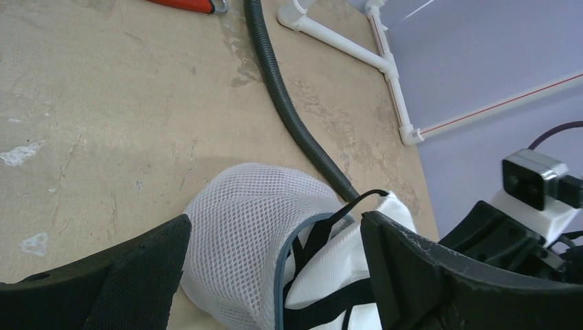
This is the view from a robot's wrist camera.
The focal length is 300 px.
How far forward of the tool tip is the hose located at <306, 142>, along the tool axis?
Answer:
0.243 metres in the pointing direction.
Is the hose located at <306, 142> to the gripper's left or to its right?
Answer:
My answer: right.
